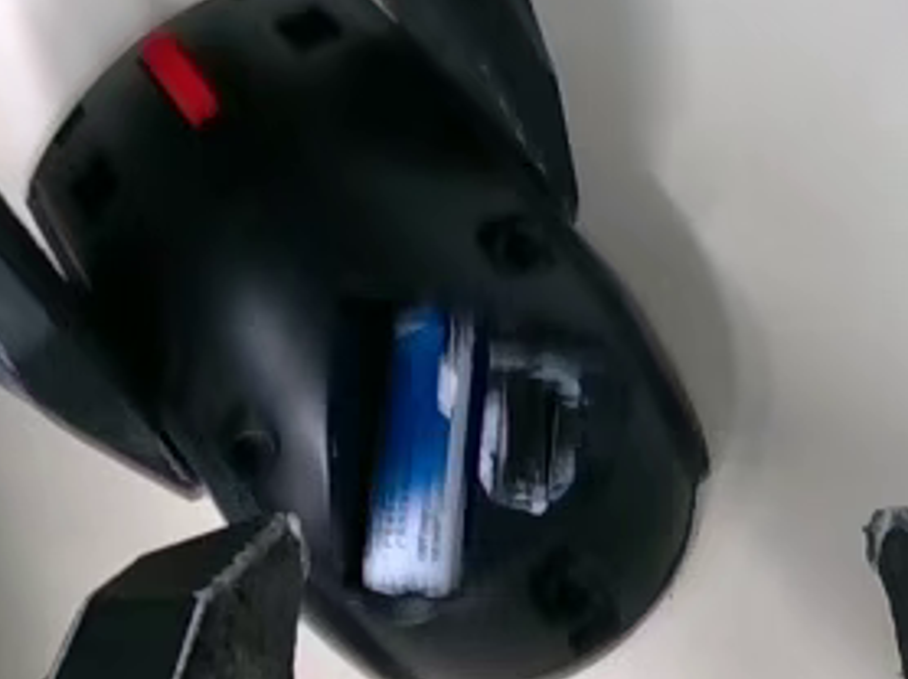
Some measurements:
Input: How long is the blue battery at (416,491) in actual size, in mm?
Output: Around 33 mm long.
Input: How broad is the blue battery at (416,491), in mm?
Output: My estimate is 10 mm.
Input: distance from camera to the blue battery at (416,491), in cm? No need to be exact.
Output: I'd say 15 cm.
